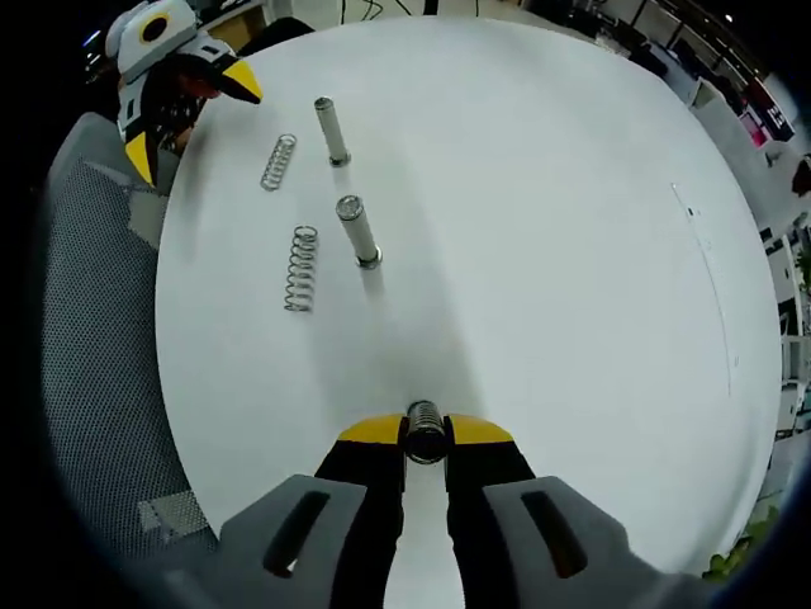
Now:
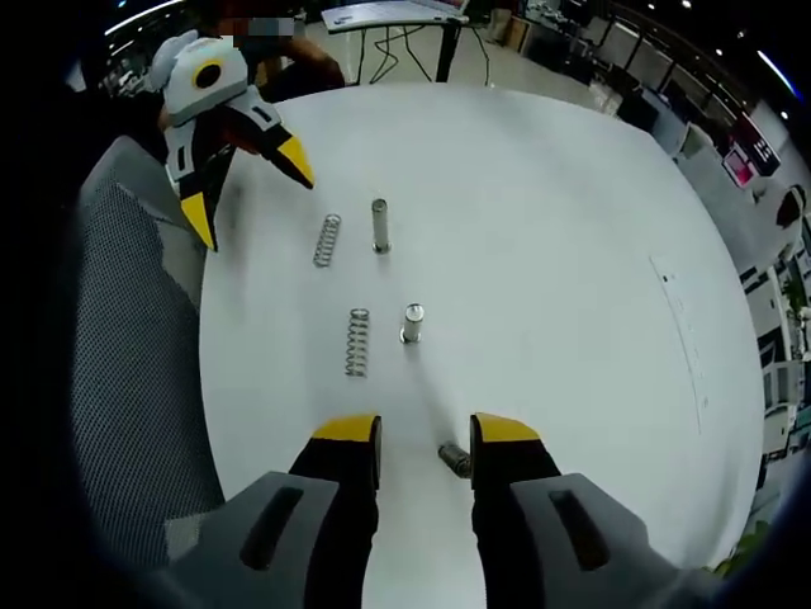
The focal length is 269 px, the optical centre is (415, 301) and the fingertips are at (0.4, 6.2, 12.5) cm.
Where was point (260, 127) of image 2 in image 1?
[208, 61]
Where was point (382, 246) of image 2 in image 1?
[339, 158]
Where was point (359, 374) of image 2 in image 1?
[302, 308]
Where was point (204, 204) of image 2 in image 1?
[145, 142]
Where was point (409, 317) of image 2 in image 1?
[343, 215]
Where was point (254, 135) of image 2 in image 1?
[204, 71]
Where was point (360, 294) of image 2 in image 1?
[310, 213]
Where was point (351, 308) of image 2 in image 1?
[295, 227]
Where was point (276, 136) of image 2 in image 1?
[224, 64]
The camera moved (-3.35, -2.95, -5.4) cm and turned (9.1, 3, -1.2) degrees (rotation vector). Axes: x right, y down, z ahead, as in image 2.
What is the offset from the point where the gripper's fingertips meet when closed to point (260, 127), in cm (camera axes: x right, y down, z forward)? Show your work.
Match in image 1: (208, 61)
Lens distortion: too large to triangulate
Depth ≈ 16.2 cm
Right of the camera ≈ -12.9 cm
Down from the camera ≈ -14.5 cm
From the fingertips = (right, down, depth) - fingertips = (-12.9, -14.5, 16.2) - (0.4, 6.2, 12.5) = (-13.3, -20.7, 3.7) cm
If I closed now, would that point be between the fingertips? no
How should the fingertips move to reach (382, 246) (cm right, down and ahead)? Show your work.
Match in image 1: (339, 158)
Lens distortion: too large to triangulate
Depth ≈ 23.8 cm
Right of the camera = (x - centre x) * depth / focal length = (382 - 415) * 23.8 / 269 = -2.9 cm
Down from the camera = (y - centre y) * depth / focal length = (246 - 301) * 23.8 / 269 = -4.9 cm
From the fingertips = (right, down, depth) - fingertips = (-2.9, -4.9, 23.8) - (0.4, 6.2, 12.5) = (-3.3, -11.1, 11.3) cm
If I closed now, would that point be between the fingertips? no
